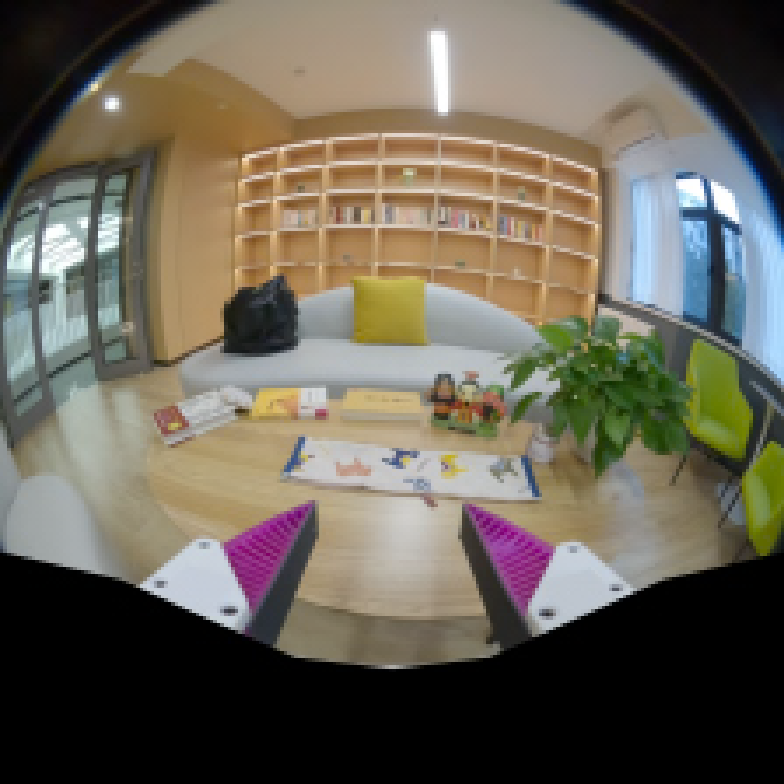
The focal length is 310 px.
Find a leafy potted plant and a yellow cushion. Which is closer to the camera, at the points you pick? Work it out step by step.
Leafy potted plant: pixel (614, 393), depth: about 44.0 cm
Yellow cushion: pixel (386, 313), depth: about 158.0 cm
Depths: 44.0 < 158.0
Closer to the camera: leafy potted plant
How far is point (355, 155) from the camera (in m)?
2.41
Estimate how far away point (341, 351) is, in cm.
144.3
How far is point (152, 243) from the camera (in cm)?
174.4
